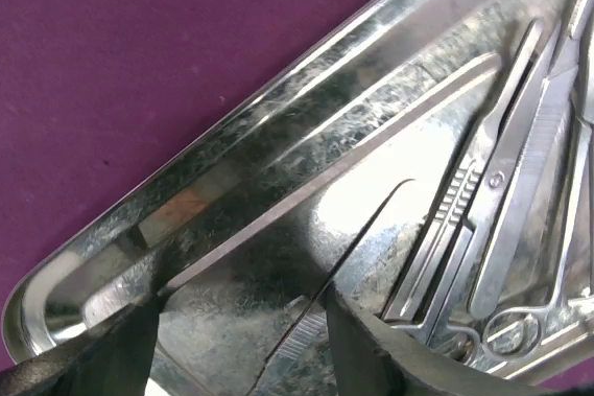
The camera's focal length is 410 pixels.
<question>Measure how far the small shiny rectangular steel tray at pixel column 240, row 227 is from the gripper's fingertips. (in centimetres)</question>
<answer>2.9</answer>
